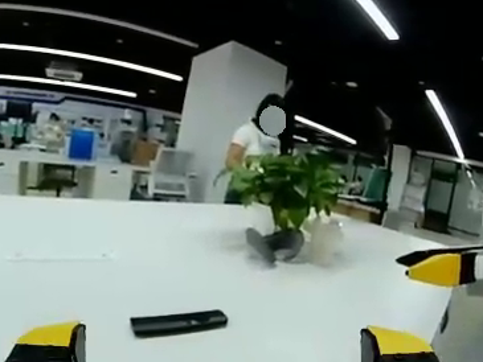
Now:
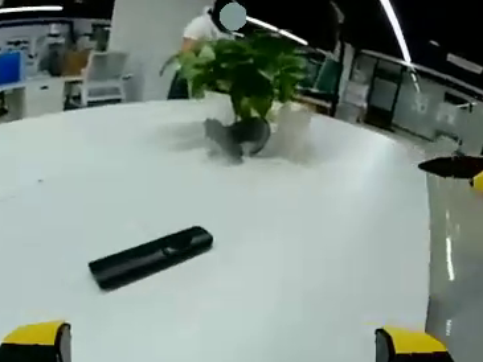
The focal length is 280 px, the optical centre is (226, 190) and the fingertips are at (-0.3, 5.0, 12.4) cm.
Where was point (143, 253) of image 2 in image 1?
[173, 319]
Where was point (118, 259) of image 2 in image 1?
[153, 320]
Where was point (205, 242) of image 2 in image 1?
[221, 321]
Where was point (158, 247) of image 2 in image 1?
[185, 318]
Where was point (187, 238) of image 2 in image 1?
[208, 316]
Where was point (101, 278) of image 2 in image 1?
[137, 329]
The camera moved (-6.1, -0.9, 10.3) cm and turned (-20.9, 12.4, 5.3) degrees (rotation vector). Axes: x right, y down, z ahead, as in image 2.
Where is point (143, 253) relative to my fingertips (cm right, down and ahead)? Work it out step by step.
Match in image 1: (173, 319)
Lens distortion: too large to triangulate
Depth by eye ≈ 29.0 cm
Right of the camera ≈ -9.0 cm
Down from the camera ≈ 6.8 cm
Offset = (right, down, depth) - fingertips = (-9.0, 6.8, 29.0) - (-0.3, 5.0, 12.4) = (-8.7, 1.8, 16.6) cm
Would closing now pinch that exact spot? no
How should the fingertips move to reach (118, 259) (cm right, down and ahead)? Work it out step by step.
Match in image 1: (153, 320)
Lens distortion: too large to triangulate
Depth by eye ≈ 27.4 cm
Right of the camera ≈ -11.4 cm
Down from the camera ≈ 7.3 cm
Offset = (right, down, depth) - fingertips = (-11.4, 7.3, 27.4) - (-0.3, 5.0, 12.4) = (-11.1, 2.3, 15.0) cm
Would closing now pinch that exact spot? no
